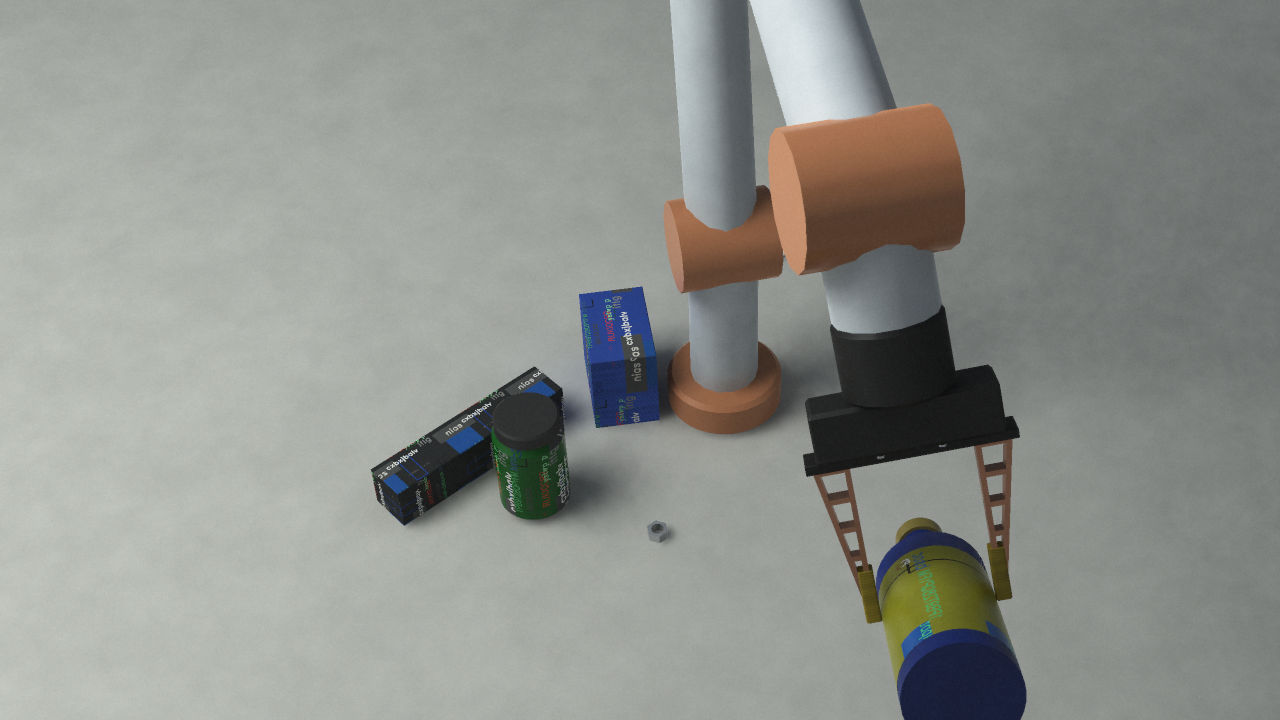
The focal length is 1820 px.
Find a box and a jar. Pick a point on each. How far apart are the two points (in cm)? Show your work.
Box: pixel (619, 357), depth: about 157.9 cm
Jar: pixel (530, 456), depth: about 149.8 cm
Gap in the image plane: about 10.9 cm
Depth gap = 157.9 - 149.8 = 8.1 cm
Straight-line distance = sqrt(gap in the image plane^2 + depth gap^2) = sqrt(10.9^2 + 8.1^2) = 13.6 cm
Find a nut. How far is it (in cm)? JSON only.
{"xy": [656, 527], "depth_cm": 154.3}
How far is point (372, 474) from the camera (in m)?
1.556
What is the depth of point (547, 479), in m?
1.522
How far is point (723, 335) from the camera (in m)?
1.562
